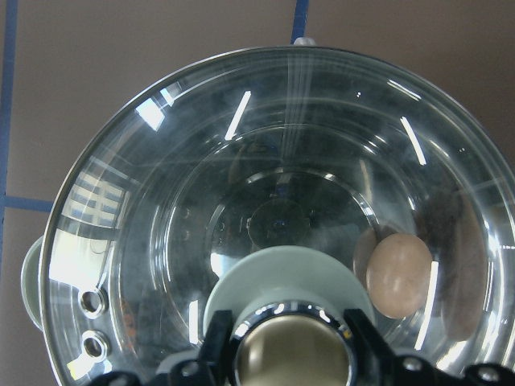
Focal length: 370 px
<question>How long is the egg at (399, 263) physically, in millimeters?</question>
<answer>56 mm</answer>
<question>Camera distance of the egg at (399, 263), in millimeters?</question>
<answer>238 mm</answer>
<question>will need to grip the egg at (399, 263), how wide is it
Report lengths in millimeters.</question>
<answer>39 mm</answer>
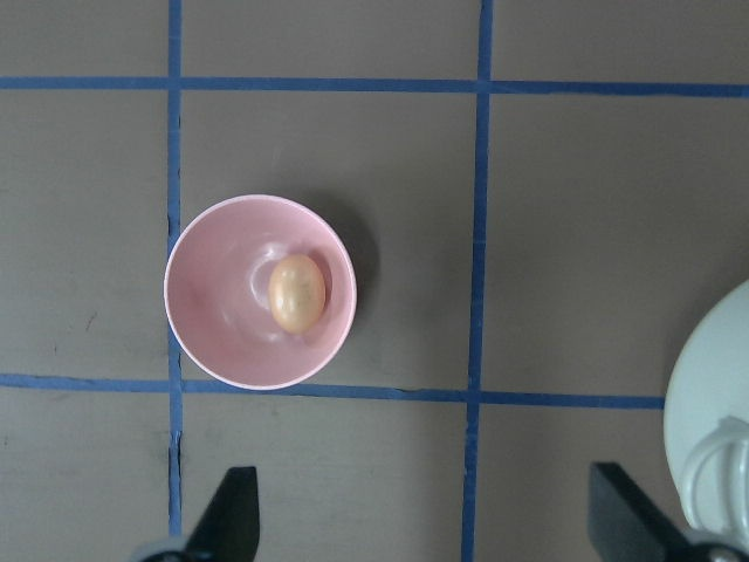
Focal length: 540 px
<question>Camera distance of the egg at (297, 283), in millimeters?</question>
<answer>393 mm</answer>
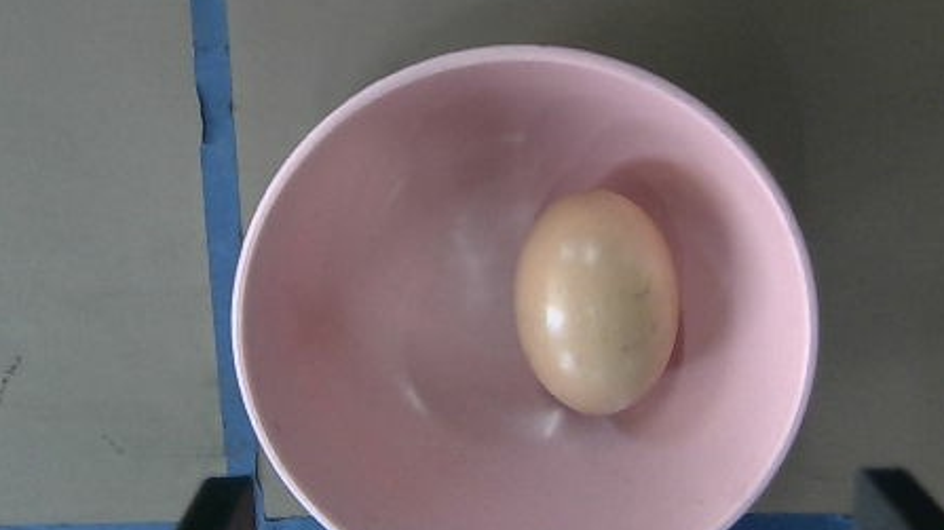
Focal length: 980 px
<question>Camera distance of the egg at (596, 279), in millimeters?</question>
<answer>245 mm</answer>
